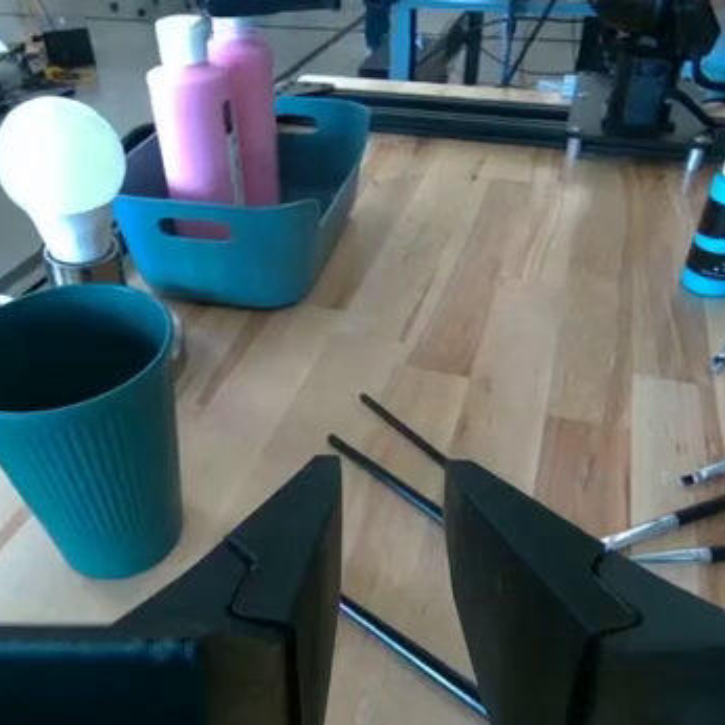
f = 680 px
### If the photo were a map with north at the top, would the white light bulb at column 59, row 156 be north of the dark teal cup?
Yes.

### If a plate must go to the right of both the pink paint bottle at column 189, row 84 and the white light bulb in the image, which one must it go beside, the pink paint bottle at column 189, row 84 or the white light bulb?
The pink paint bottle.

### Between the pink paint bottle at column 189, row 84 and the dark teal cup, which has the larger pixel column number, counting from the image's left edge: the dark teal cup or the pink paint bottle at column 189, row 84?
The pink paint bottle.

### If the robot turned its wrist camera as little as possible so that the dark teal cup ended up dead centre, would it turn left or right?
Left.

